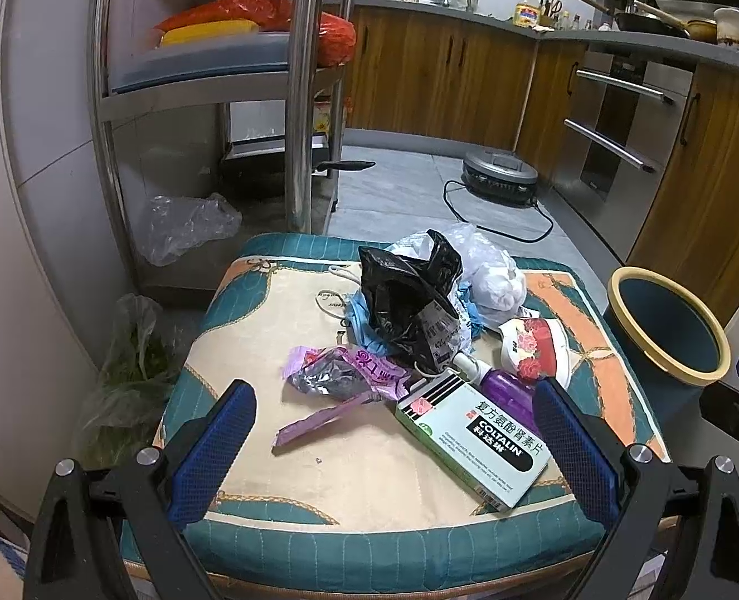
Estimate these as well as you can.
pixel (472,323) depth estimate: 14 in.
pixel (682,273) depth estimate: 21 in.
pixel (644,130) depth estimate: 25 in.
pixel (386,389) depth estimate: 11 in.
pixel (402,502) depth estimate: 9 in.
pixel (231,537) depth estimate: 7 in.
